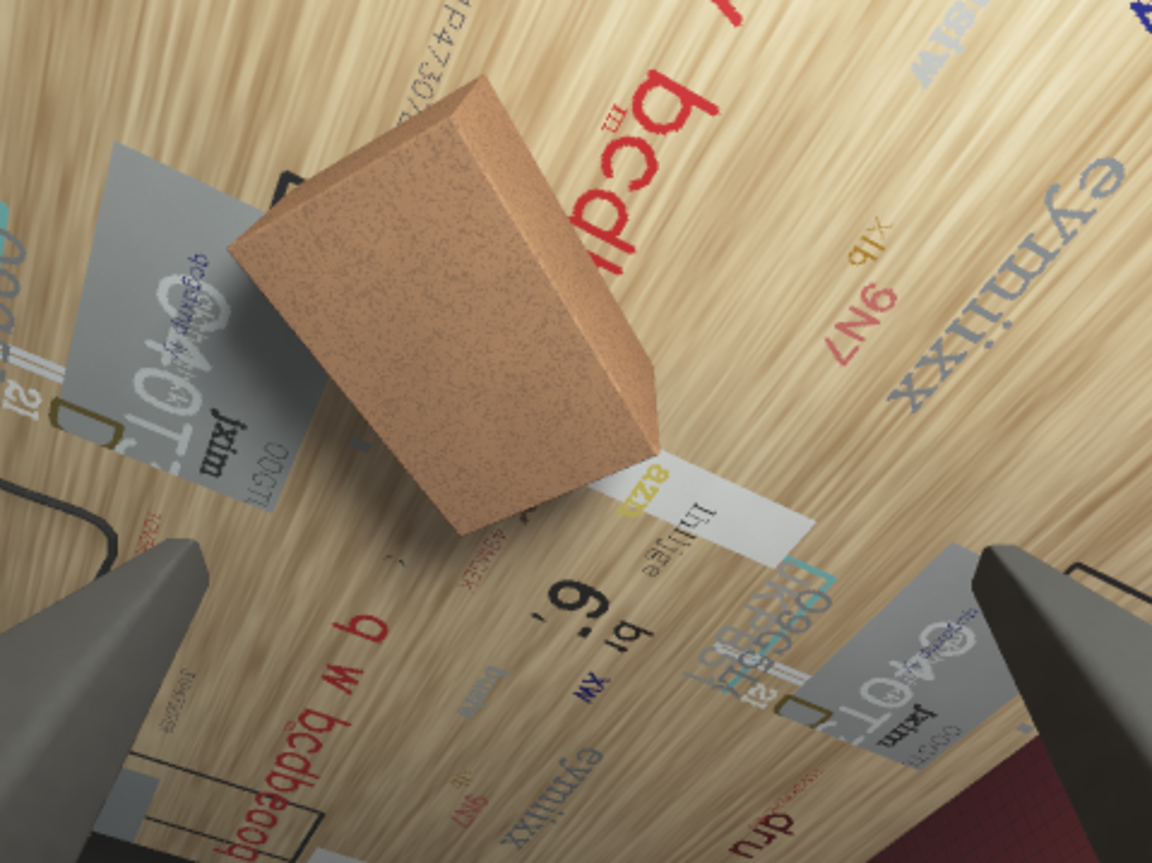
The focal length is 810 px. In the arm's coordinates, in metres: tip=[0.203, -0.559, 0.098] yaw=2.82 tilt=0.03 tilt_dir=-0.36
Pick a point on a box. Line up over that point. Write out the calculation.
Box: at (460, 313)
Spot straight below the gripper: (608, 160)
Offset right in the image ~ -0.036 m
Offset up in the image ~ -0.025 m
Image right, in the arm's axes = (cos(yaw), sin(yaw)) = (cos(2.82), sin(2.82)) = (-0.949, 0.316)
Image up, in the arm's axes = (-sin(yaw), cos(yaw)) = (-0.316, -0.949)
Move = offset right * image right + offset up * image up = -0.036 * (-0.949, 0.316) + (-0.025) * (-0.316, -0.949) = (0.042, 0.012) m
Goal = tip + move = (0.203, -0.559) + (0.042, 0.012) = (0.245, -0.547) m
Length of the move = sqrt(0.042**2 + 0.012**2) = 0.044 m
Already lined up (within 0.02 m)? 0.044 >= 0.02, so no
